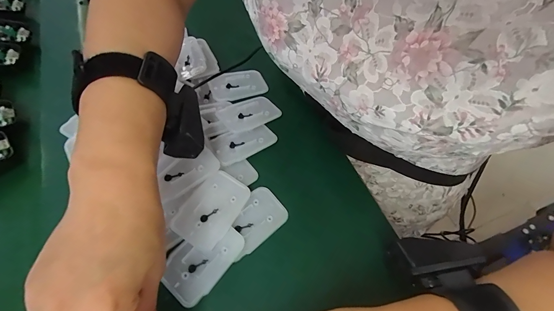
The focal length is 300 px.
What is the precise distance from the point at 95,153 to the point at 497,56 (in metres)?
0.222

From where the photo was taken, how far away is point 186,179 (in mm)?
272

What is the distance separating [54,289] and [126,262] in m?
0.034

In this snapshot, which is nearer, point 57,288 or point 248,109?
point 57,288

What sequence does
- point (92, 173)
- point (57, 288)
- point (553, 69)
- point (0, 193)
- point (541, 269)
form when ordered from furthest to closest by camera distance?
point (0, 193) > point (541, 269) > point (92, 173) > point (57, 288) > point (553, 69)

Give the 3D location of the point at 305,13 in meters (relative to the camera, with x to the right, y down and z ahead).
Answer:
(0.021, -0.106, 0.221)

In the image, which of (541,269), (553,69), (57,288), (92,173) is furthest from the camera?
(541,269)

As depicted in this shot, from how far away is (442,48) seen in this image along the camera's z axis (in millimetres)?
155

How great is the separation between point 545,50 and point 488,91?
2.8 cm

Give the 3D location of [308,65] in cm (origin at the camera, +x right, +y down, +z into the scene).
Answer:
(2.5, -6.9, 22.7)

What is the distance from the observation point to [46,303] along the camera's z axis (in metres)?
0.147

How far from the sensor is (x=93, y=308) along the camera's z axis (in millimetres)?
147

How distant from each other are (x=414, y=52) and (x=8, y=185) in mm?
387

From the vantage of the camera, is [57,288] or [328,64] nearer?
[57,288]

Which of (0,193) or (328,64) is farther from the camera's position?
(0,193)

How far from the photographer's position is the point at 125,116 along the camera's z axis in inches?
7.60

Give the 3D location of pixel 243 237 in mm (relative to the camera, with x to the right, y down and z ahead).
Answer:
(-30, 73, 263)

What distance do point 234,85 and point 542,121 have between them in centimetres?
29.2

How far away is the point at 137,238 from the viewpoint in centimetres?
17.1

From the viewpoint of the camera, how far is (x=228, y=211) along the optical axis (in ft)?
0.877

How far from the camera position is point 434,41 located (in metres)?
0.159

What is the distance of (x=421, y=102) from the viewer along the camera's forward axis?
176 millimetres

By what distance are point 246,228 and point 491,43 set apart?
0.219m
